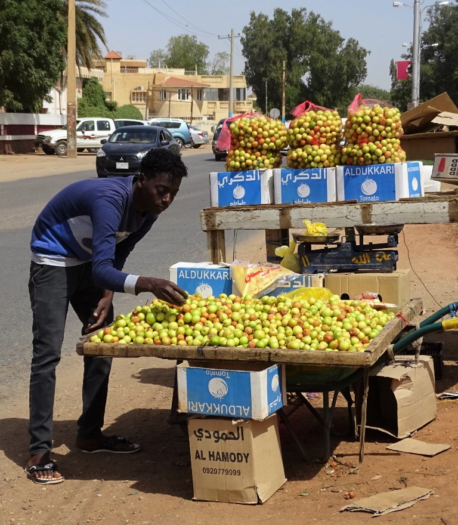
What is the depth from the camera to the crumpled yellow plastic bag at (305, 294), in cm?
466.4
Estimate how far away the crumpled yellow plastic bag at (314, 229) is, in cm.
543.4
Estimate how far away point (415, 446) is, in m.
4.35
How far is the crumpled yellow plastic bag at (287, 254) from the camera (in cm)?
576.6
